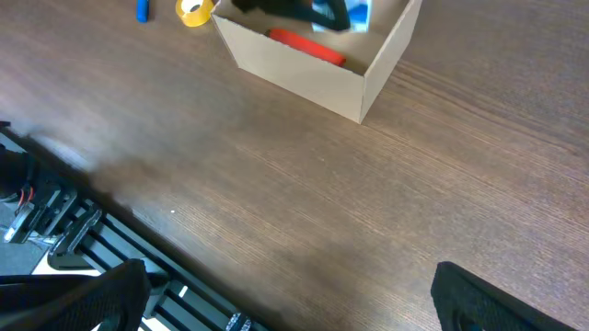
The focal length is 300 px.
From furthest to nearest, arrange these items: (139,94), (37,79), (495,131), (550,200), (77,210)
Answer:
(37,79) > (139,94) > (77,210) > (495,131) > (550,200)

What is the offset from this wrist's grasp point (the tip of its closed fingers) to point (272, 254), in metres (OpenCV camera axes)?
(-0.021, 0.068, 0.246)

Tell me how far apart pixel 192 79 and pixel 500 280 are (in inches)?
17.63

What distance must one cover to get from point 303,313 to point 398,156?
0.676ft

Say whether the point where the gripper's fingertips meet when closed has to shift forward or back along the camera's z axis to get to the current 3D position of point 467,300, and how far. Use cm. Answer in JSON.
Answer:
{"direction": "back", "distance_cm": 1.8}

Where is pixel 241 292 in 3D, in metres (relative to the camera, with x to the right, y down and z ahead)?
(-0.056, 0.145, 0.335)

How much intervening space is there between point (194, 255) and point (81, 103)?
307mm

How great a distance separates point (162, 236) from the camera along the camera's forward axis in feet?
1.21

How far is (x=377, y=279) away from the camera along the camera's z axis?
1.033 ft

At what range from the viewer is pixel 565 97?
0.34 meters

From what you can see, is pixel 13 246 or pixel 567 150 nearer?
pixel 567 150

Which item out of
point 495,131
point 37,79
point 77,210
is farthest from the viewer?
point 37,79

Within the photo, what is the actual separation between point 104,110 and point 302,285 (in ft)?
1.25

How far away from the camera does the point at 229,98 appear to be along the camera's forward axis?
1.354 feet

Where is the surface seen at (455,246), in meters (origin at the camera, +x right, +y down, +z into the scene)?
(0.172, 0.087, 0.312)

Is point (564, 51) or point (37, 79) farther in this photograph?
point (37, 79)

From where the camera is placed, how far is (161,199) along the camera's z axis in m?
0.39

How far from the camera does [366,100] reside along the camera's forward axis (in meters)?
0.34

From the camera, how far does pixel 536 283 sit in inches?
11.42

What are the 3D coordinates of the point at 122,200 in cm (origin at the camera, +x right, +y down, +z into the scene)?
(-22.4, 4.9, 39.4)

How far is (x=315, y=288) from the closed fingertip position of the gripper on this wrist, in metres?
0.25

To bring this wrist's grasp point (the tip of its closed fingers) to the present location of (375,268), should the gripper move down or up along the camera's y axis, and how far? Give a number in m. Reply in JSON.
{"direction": "down", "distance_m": 0.077}

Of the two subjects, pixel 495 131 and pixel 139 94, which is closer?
pixel 495 131

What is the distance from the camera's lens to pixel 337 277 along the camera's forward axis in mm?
322

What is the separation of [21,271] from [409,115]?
1.758ft

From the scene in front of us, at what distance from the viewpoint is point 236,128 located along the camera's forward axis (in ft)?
1.30

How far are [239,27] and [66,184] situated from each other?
30.1 cm
